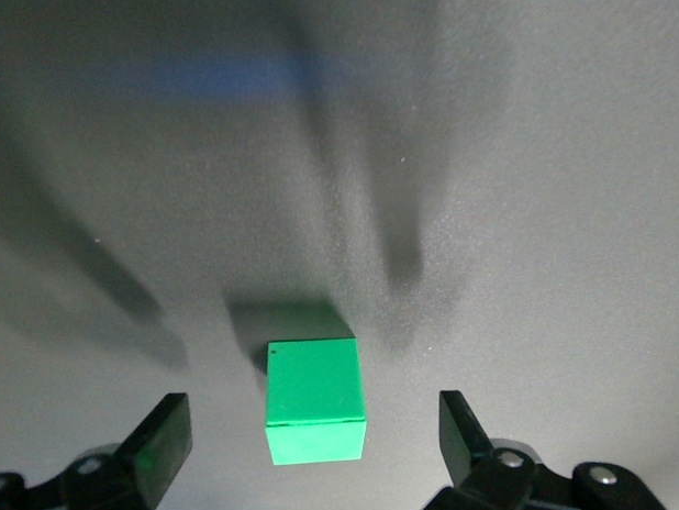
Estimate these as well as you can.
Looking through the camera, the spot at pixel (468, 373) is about 7.6 inches away.
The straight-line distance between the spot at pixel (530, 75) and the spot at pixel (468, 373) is 5.4 inches.
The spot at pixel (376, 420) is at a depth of 8.7 inches.
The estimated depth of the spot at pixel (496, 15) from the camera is 3.4 inches.
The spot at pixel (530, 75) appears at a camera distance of 3.8 inches.
